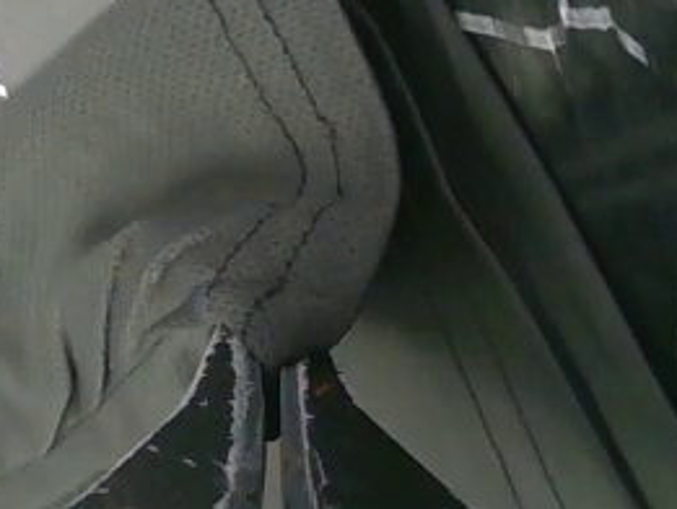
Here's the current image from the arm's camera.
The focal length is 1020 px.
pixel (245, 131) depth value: 0.155 m.
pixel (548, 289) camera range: 0.138 m.
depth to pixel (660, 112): 0.122 m.
